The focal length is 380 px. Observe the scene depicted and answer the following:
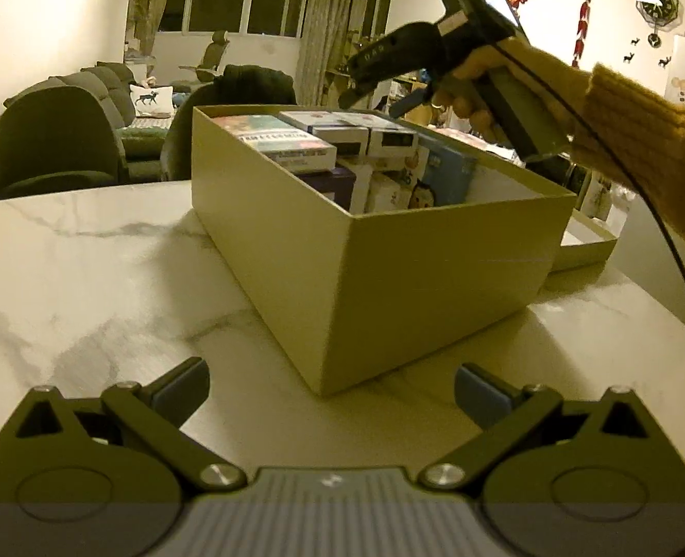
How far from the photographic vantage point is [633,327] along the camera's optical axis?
1.050 ft

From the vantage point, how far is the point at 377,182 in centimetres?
35.0

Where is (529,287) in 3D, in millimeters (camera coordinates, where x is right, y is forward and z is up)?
(149, 281, -8)

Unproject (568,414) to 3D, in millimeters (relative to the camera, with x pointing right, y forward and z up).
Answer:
(56, 78, -33)

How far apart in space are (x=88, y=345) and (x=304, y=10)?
16.447 feet

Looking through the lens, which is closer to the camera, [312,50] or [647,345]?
[647,345]

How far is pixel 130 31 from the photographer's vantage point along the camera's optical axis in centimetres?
294.9

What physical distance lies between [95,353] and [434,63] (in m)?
0.329

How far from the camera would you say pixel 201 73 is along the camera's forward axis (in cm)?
357.4

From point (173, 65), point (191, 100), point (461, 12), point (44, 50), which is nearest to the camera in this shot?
point (461, 12)

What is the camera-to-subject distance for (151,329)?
0.749ft

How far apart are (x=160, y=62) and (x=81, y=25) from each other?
2316 millimetres

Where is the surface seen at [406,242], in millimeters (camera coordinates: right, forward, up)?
(28, 164, 16)

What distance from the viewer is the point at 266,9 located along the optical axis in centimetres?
377.0

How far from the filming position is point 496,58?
0.239 metres

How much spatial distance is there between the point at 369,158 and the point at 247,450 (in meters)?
0.278

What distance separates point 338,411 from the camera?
0.667 ft

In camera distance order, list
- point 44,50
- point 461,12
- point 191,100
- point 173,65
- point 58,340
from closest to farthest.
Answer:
point 58,340, point 461,12, point 191,100, point 44,50, point 173,65

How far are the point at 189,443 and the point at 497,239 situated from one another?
0.193 m

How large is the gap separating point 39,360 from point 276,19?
495.4 cm

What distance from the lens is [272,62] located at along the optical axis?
4108mm

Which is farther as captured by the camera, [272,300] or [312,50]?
[312,50]

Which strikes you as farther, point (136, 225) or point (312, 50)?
point (312, 50)
